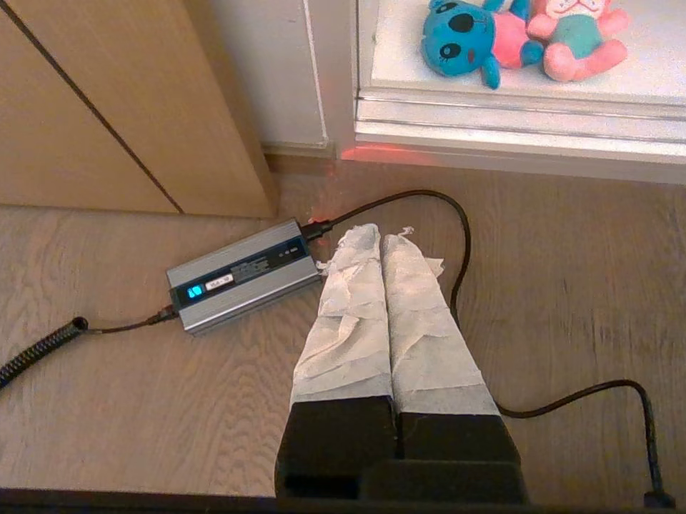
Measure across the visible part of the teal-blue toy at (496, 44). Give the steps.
Physical span ≈ 18.6 cm
Edge pixels: (421, 44), (542, 44)
Span in pixels = 542 - 421 = 121 px
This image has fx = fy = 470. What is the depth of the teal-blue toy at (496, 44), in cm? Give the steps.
Depth = focal length · physical span / span in pixels = 470 · 18.6 / 121 = 72.2 cm
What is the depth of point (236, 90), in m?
0.53
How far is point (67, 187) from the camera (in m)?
0.73
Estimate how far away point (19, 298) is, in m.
0.79
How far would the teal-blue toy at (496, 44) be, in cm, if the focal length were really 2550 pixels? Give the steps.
Depth = focal length · physical span / span in pixels = 2550 · 18.6 / 121 = 392.0 cm
